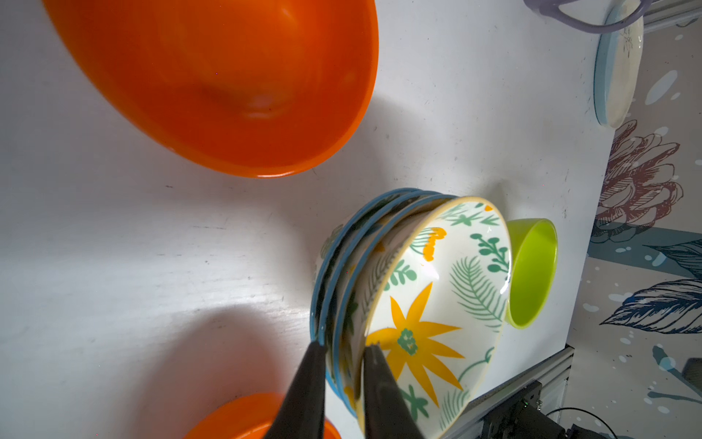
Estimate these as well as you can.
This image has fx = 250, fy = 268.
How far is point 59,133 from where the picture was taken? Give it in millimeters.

approx. 104 mm

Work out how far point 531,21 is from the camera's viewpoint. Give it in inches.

approx. 11.5 in

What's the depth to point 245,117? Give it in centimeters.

approx. 12.8 cm

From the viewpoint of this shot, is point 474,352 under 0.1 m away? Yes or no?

no

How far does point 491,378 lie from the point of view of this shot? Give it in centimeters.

approx. 37.5 cm

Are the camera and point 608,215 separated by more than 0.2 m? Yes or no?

yes

